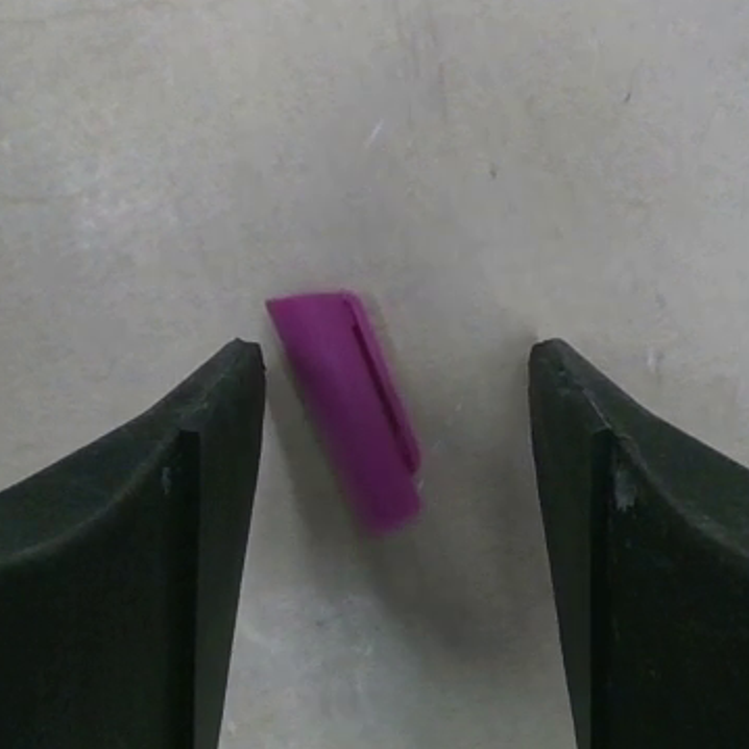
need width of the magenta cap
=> 0.6 inches
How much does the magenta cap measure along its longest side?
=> 1.6 inches
